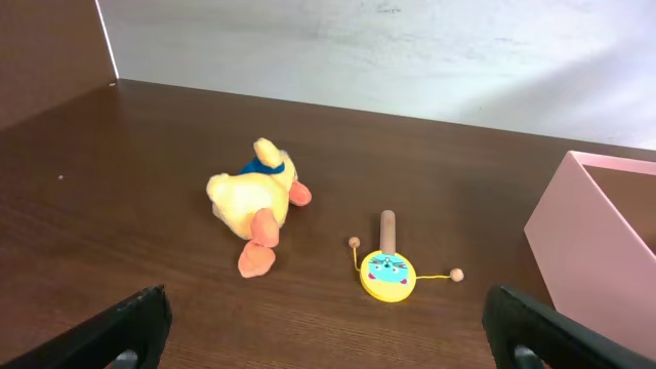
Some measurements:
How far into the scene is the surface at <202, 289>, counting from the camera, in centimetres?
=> About 28 centimetres.
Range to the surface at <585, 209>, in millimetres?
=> I'd say 269 millimetres.
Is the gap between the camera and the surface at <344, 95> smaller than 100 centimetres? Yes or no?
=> yes
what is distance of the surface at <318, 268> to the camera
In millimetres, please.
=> I'd say 310 millimetres.
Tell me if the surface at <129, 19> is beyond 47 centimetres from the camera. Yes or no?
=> yes
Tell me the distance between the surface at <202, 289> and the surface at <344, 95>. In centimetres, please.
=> Just about 43 centimetres.
